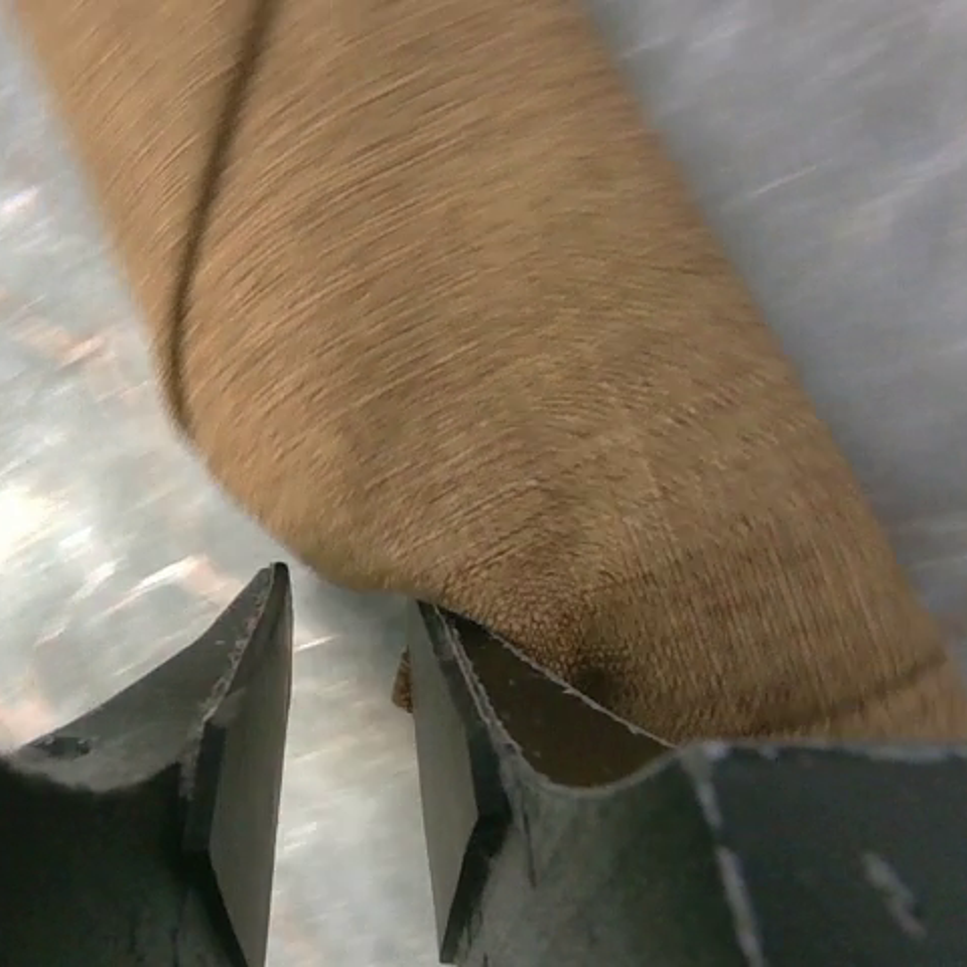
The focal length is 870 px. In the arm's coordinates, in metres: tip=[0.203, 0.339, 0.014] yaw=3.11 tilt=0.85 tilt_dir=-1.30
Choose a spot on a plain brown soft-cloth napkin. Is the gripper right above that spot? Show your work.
Plain brown soft-cloth napkin: at (480, 383)
Where the gripper would land: (351, 584)
Gap right in the image ~ 0.024 m
Gap up in the image ~ 0.033 m
Image right, in the arm's axes = (cos(yaw), sin(yaw)) = (cos(3.11), sin(3.11)) = (-1.000, 0.032)
Image up, in the arm's axes = (-sin(yaw), cos(yaw)) = (-0.032, -1.000)
Move = gap right * image right + gap up * image up = 0.024 * (-1.000, 0.032) + 0.033 * (-0.032, -1.000) = (-0.025, -0.032) m
Target = tip + move = (0.203, 0.339) + (-0.025, -0.032) = (0.178, 0.307) m
Length of the move = sqrt((-0.025)**2 + (-0.032)**2) = 0.041 m
Lined up (within 0.02 m)? 0.041 >= 0.02, so no
